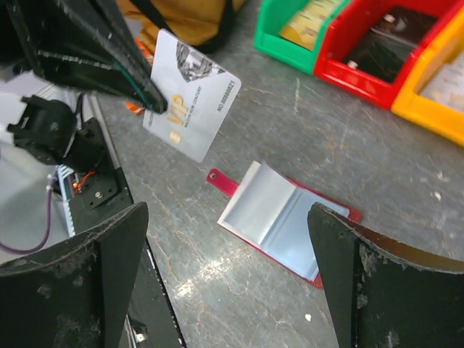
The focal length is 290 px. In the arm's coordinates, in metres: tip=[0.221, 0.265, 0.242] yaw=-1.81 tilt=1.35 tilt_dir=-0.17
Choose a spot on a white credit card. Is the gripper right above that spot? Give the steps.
White credit card: pixel (200, 90)
Spot straight below the gripper: (286, 265)
Offset right in the picture ≈ -0.012 m
Offset up in the picture ≈ 0.072 m
Picture right, in the arm's axes = (cos(yaw), sin(yaw)) = (cos(-1.81), sin(-1.81)) = (-0.237, -0.972)
Picture up, in the arm's axes = (-sin(yaw), cos(yaw)) = (0.972, -0.237)
Move = offset right * picture right + offset up * picture up = -0.012 * (-0.237, -0.972) + 0.072 * (0.972, -0.237) = (0.073, -0.005) m
New position = tip + move = (0.221, 0.265) + (0.073, -0.005) = (0.294, 0.260) m
Length of the move = sqrt(0.073^2 + (-0.005)^2) = 0.073 m
Lined up (within 0.02 m)? 0.073 >= 0.02, so no
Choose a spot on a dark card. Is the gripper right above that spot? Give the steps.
Dark card: pixel (403, 25)
Spot straight below the gripper: (286, 265)
Offset right in the picture ≈ 0.202 m
Offset up in the picture ≈ 0.320 m
Picture right, in the arm's axes = (cos(yaw), sin(yaw)) = (cos(-1.81), sin(-1.81)) = (-0.237, -0.972)
Picture up, in the arm's axes = (-sin(yaw), cos(yaw)) = (0.972, -0.237)
Move = offset right * picture right + offset up * picture up = 0.202 * (-0.237, -0.972) + 0.320 * (0.972, -0.237) = (0.263, -0.272) m
New position = tip + move = (0.221, 0.265) + (0.263, -0.272) = (0.484, -0.007) m
Length of the move = sqrt(0.263^2 + (-0.272)^2) = 0.378 m
Lined up (within 0.02 m)? 0.378 >= 0.02, so no
